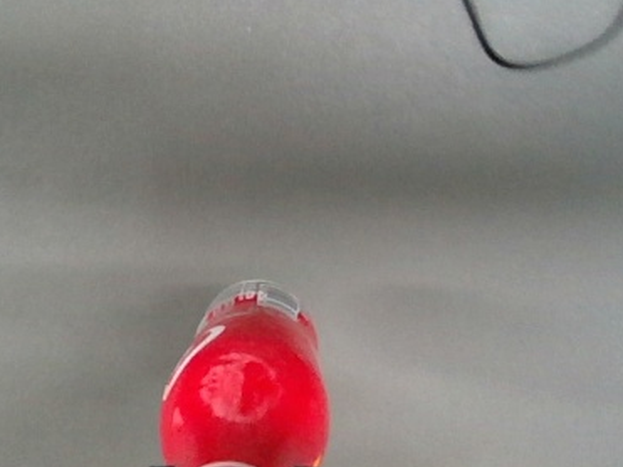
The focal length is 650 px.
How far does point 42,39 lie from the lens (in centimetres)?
39.2

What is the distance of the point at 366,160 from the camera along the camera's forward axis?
404 mm

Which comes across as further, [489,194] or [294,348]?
[489,194]

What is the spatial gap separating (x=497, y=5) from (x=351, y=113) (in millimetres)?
105

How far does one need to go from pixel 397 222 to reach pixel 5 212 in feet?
0.808

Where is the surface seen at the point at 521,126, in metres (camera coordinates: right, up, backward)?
(0.126, 0.063, -0.405)

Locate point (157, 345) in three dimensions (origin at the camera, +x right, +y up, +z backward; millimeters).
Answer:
(-100, -72, -408)

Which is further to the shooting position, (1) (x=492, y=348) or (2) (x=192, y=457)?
(1) (x=492, y=348)

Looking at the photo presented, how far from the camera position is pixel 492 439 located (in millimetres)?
418

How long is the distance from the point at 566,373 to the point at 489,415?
55mm

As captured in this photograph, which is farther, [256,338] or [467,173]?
[467,173]

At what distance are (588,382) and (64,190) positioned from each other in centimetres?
35.3

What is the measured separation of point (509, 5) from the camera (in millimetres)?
400

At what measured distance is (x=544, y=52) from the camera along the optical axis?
0.403m

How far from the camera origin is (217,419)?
0.504 ft

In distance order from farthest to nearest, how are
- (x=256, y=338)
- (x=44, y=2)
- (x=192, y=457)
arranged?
(x=44, y=2)
(x=256, y=338)
(x=192, y=457)

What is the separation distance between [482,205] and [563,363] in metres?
0.114

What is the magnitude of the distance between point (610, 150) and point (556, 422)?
0.173 m

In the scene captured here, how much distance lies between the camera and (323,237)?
0.406m

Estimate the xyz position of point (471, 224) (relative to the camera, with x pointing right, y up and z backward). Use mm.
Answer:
(98, 5, -409)

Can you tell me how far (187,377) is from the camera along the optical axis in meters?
0.168

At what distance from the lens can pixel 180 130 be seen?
399mm

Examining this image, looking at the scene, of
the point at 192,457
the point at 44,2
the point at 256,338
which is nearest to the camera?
the point at 192,457
